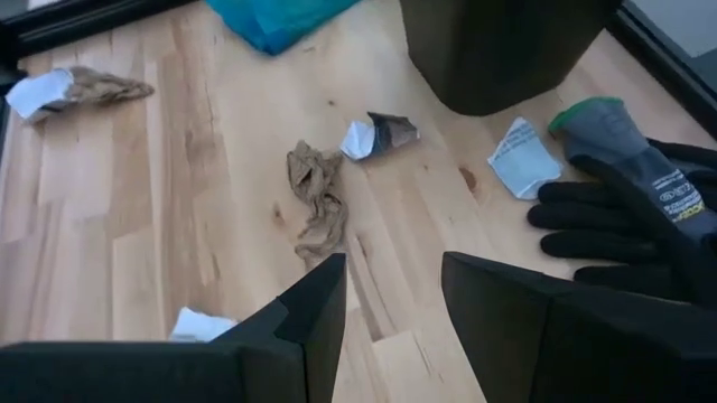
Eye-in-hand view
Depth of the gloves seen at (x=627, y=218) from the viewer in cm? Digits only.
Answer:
29.2
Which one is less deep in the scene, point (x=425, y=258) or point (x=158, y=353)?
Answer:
point (x=158, y=353)
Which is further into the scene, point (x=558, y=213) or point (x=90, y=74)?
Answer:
point (x=90, y=74)
